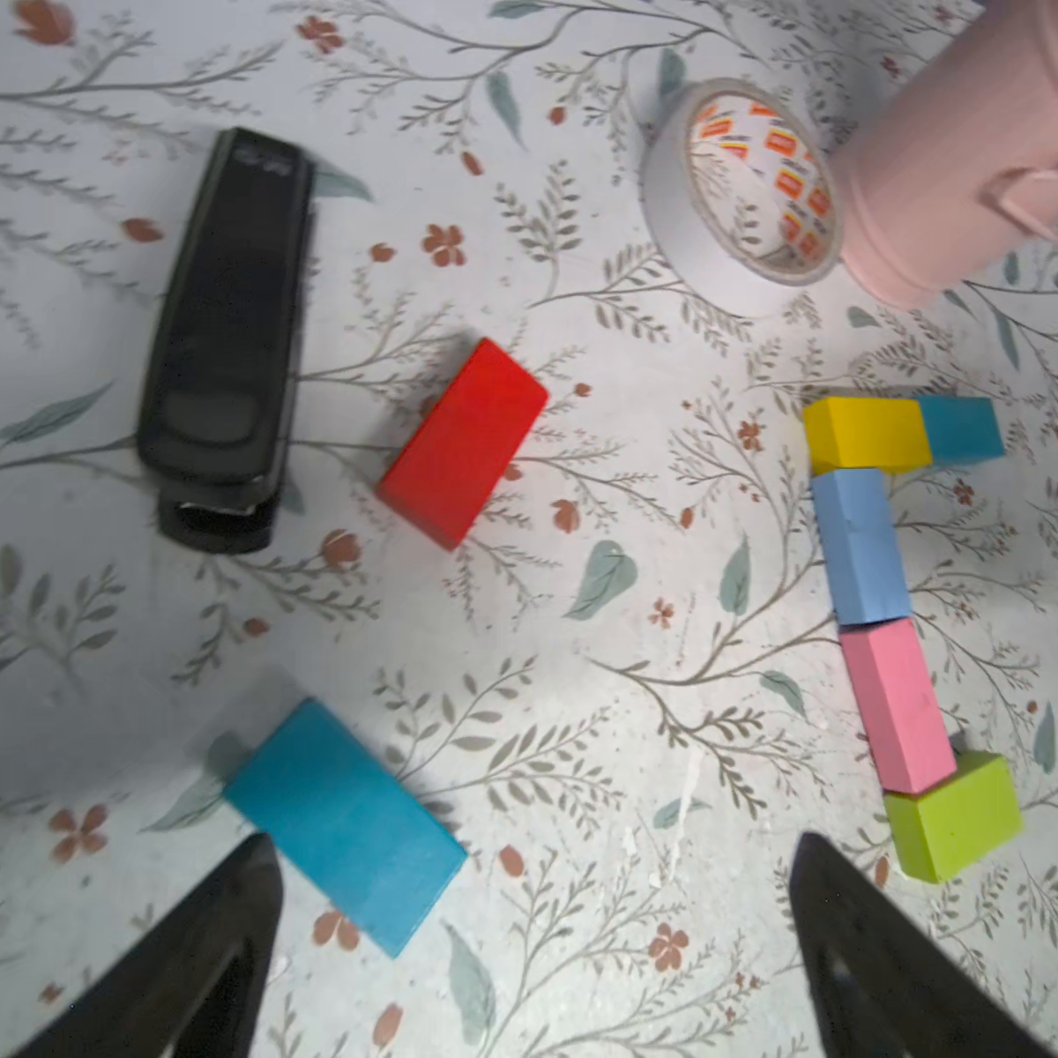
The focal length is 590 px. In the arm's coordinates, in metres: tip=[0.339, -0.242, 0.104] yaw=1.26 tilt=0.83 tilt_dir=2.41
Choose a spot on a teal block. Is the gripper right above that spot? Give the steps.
Teal block: pixel (354, 831)
Where the gripper would land: (422, 800)
Gap right in the picture: about -0.017 m
Gap up in the picture: about -0.006 m
Picture right, in the arm's axes = (cos(yaw), sin(yaw)) = (cos(1.26), sin(1.26)) = (0.306, 0.952)
Picture up, in the arm's axes = (-sin(yaw), cos(yaw)) = (-0.952, 0.306)
Move = gap right * picture right + gap up * picture up = -0.017 * (0.306, 0.952) + (-0.006) * (-0.952, 0.306) = (0.001, -0.018) m
Target = tip + move = (0.339, -0.242) + (0.001, -0.018) = (0.340, -0.260) m
Length of the move = sqrt(0.001^2 + (-0.018)^2) = 0.018 m
Lined up (within 0.02 m)? 0.018 < 0.02, so yes
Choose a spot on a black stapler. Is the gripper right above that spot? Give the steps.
Black stapler: pixel (226, 346)
Where the gripper would land: (422, 800)
Gap right in the picture: about -0.057 m
Gap up in the picture: about 0.096 m
Picture right, in the arm's axes = (cos(yaw), sin(yaw)) = (cos(1.26), sin(1.26)) = (0.306, 0.952)
Picture up, in the arm's axes = (-sin(yaw), cos(yaw)) = (-0.952, 0.306)
Move = gap right * picture right + gap up * picture up = -0.057 * (0.306, 0.952) + 0.096 * (-0.952, 0.306) = (-0.109, -0.025) m
Target = tip + move = (0.339, -0.242) + (-0.109, -0.025) = (0.230, -0.267) m
Length of the move = sqrt((-0.109)^2 + (-0.025)^2) = 0.112 m
Lined up (within 0.02 m)? 0.112 >= 0.02, so no
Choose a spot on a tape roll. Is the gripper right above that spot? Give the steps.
Tape roll: pixel (737, 185)
Where the gripper would land: (422, 800)
Gap right in the picture: about 0.142 m
Gap up in the picture: about 0.245 m
Picture right, in the arm's axes = (cos(yaw), sin(yaw)) = (cos(1.26), sin(1.26)) = (0.306, 0.952)
Picture up, in the arm's axes = (-sin(yaw), cos(yaw)) = (-0.952, 0.306)
Move = gap right * picture right + gap up * picture up = 0.142 * (0.306, 0.952) + 0.245 * (-0.952, 0.306) = (-0.190, 0.210) m
Target = tip + move = (0.339, -0.242) + (-0.190, 0.210) = (0.149, -0.032) m
Length of the move = sqrt((-0.190)^2 + 0.210^2) = 0.283 m
Lined up (within 0.02 m)? 0.283 >= 0.02, so no
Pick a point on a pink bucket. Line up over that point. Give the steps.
Pink bucket: pixel (1037, 119)
Where the gripper would land: (422, 800)
Gap right in the picture: about 0.205 m
Gap up in the picture: about 0.221 m
Picture right, in the arm's axes = (cos(yaw), sin(yaw)) = (cos(1.26), sin(1.26)) = (0.306, 0.952)
Picture up, in the arm's axes = (-sin(yaw), cos(yaw)) = (-0.952, 0.306)
Move = gap right * picture right + gap up * picture up = 0.205 * (0.306, 0.952) + 0.221 * (-0.952, 0.306) = (-0.148, 0.263) m
Target = tip + move = (0.339, -0.242) + (-0.148, 0.263) = (0.191, 0.021) m
Length of the move = sqrt((-0.148)^2 + 0.263^2) = 0.302 m
Lined up before the move (within 0.02 m)? 0.302 >= 0.02, so no
